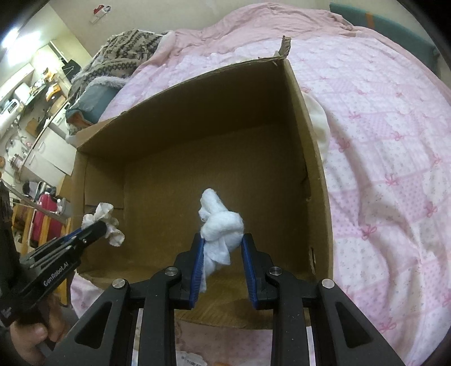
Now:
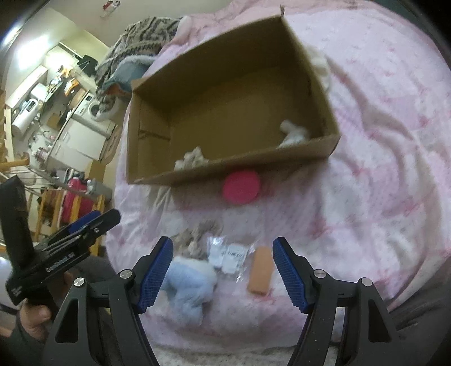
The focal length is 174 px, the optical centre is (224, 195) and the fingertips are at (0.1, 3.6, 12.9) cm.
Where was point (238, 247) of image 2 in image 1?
[197, 357]
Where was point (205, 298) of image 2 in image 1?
out of view
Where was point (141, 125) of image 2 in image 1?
[87, 197]
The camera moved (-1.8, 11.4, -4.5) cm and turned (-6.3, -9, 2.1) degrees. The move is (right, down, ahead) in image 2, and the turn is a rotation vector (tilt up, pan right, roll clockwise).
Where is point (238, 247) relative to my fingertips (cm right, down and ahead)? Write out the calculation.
Same point in image 1: (197, 357)
Lens distortion: too large to triangulate
Depth ≈ 20.3 cm
Right of the camera ≈ 1.7 cm
Down from the camera ≈ 6.3 cm
From the fingertips = (right, down, depth) - fingertips = (1.7, 6.3, 20.3) - (0.1, 3.6, 12.9) = (1.6, 2.7, 7.4) cm
Between the fingers? no
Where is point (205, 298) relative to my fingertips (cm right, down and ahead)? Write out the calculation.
Same point in image 1: out of view, so can't triangulate
Depth ≈ 15.9 cm
Right of the camera ≈ -2.0 cm
Down from the camera ≈ 10.8 cm
From the fingertips = (right, down, depth) - fingertips = (-2.0, 10.8, 15.9) - (0.1, 3.6, 12.9) = (-2.1, 7.2, 3.0) cm
Between the fingers? no
